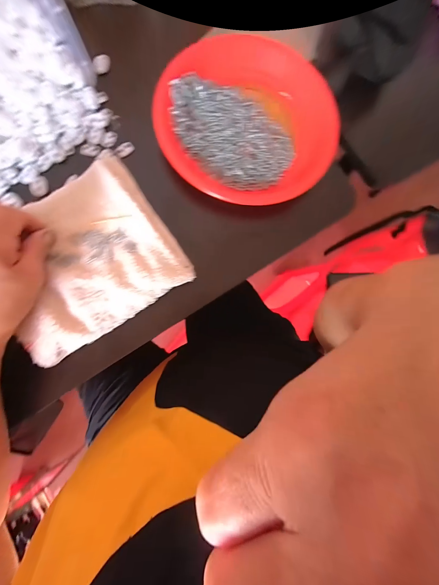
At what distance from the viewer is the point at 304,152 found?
12.51 inches

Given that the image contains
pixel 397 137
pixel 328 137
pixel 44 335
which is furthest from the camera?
pixel 397 137

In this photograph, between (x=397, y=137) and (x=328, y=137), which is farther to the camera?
(x=397, y=137)

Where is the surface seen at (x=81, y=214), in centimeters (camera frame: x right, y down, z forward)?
(-15.8, -9.0, 26.7)

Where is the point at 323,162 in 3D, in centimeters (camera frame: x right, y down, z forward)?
(13.5, -16.9, 30.3)

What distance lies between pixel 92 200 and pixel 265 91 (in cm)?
28.2

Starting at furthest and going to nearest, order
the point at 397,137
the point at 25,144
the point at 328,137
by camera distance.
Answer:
1. the point at 397,137
2. the point at 328,137
3. the point at 25,144

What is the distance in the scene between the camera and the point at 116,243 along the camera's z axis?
0.880 ft

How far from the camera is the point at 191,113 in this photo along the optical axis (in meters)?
0.302

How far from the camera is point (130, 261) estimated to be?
0.263 meters

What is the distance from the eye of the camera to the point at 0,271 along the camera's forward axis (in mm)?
197

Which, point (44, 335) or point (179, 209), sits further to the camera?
point (179, 209)

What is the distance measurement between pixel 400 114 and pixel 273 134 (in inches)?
10.81

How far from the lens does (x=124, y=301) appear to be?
0.836 feet

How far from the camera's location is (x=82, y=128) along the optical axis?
291mm

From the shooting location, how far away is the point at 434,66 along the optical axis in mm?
369

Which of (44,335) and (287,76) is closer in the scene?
(44,335)

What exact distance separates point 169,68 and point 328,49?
258 mm

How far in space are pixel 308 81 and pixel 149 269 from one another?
33.4 cm

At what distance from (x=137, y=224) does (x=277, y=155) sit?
206 mm

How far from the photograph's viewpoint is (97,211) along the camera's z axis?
0.884ft

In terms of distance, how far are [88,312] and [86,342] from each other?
33 millimetres

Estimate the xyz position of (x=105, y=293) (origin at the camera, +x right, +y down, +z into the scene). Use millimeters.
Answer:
(-123, 1, 252)
